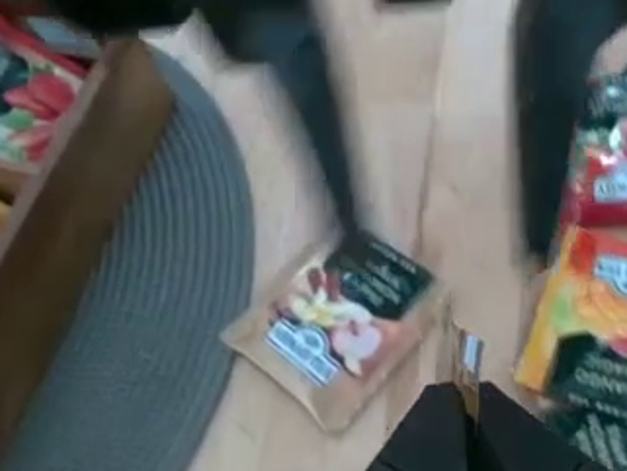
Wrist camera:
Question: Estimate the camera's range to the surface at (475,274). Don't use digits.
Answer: Twenty-five centimetres.

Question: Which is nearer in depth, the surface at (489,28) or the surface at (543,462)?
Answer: The surface at (543,462).

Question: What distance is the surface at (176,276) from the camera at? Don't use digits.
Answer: Twenty-nine centimetres.

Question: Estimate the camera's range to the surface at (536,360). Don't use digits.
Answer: Twenty-three centimetres.

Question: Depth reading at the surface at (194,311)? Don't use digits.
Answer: Twenty-eight centimetres.

